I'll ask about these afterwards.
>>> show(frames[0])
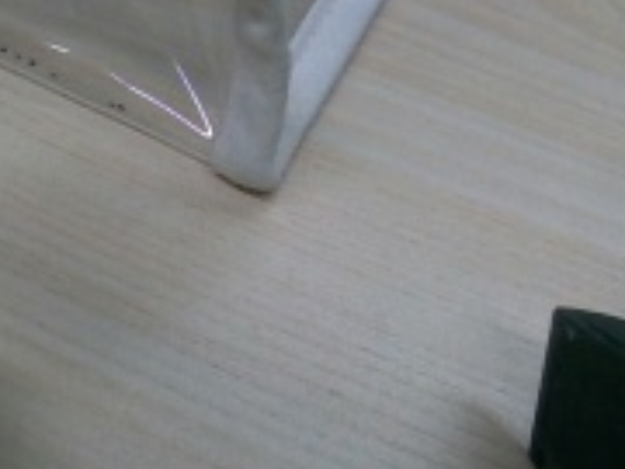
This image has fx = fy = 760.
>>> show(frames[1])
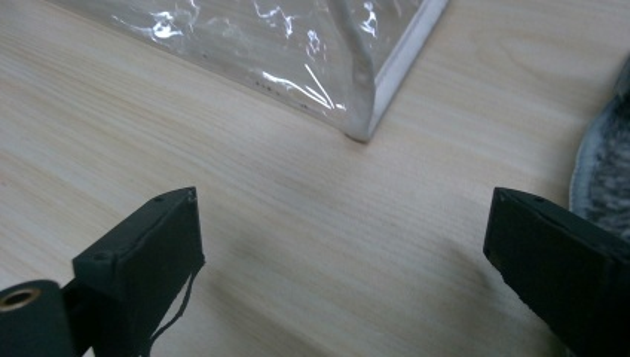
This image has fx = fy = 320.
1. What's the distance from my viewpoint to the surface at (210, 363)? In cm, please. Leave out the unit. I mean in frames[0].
10.8
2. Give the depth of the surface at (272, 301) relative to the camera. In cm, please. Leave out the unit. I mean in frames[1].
10.2
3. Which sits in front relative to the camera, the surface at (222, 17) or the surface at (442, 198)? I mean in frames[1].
surface at (442, 198)
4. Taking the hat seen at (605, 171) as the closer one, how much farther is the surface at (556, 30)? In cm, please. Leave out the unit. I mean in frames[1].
5.3
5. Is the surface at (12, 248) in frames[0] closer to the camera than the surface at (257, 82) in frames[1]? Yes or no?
yes
